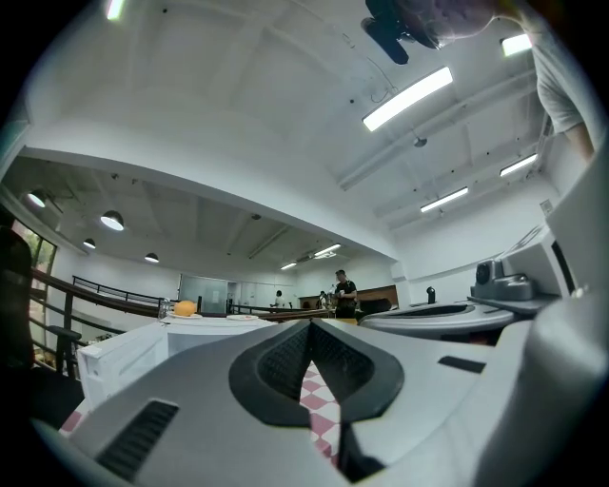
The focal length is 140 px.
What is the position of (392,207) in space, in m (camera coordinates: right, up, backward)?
(2.407, 1.072, -3.570)

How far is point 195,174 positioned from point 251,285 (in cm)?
540.0

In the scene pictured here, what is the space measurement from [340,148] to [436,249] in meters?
3.832

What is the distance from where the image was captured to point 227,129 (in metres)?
1.611

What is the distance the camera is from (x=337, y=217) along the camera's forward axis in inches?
100.66

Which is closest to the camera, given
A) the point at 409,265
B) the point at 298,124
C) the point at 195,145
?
the point at 195,145

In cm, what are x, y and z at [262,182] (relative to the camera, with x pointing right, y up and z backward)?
(-56.4, 83.4, -172.8)

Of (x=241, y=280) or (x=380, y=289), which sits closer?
(x=380, y=289)

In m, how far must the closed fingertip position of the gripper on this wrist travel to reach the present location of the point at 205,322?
0.535

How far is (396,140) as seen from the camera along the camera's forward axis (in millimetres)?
2010

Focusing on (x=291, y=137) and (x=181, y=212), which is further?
(x=181, y=212)

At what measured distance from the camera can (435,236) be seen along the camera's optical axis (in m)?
3.411

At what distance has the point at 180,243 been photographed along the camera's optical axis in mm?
4603

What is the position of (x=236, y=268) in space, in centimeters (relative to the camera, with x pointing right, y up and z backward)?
(-297.1, -96.3, -578.1)

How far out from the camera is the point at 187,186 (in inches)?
46.39

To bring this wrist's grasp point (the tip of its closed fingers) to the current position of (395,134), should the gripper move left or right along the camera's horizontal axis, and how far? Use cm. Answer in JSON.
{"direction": "right", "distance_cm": 159.0}

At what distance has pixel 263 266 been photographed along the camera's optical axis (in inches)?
242.51

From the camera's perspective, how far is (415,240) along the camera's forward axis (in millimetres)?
3883

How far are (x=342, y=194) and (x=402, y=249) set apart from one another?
9.586 feet

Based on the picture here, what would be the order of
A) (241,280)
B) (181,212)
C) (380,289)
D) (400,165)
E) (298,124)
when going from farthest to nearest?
(241,280)
(380,289)
(181,212)
(400,165)
(298,124)

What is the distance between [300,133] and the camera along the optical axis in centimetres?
216.9

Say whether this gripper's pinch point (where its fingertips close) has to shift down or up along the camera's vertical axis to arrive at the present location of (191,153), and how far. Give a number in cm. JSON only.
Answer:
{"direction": "up", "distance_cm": 110.5}

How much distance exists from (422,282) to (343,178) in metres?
3.784

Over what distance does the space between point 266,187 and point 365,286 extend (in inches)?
190.44

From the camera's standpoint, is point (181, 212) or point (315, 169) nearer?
point (315, 169)

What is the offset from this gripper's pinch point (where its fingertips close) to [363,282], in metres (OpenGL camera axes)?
(2.151, -1.333, -5.014)

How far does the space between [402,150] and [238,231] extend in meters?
4.925
